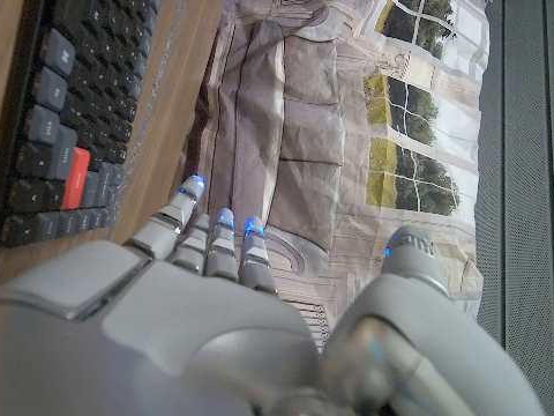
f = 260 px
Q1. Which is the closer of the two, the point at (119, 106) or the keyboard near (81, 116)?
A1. Closer: the keyboard near (81, 116)

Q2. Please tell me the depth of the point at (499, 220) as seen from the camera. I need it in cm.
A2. I'd estimate 138.7 centimetres.

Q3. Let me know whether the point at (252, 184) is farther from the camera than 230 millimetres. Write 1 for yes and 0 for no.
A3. 1

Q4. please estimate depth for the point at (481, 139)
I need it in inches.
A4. I'd say 60.0 inches.

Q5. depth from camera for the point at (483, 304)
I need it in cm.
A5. I'd estimate 130.9 centimetres.

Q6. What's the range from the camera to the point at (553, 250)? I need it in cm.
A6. Close to 118.6 centimetres.

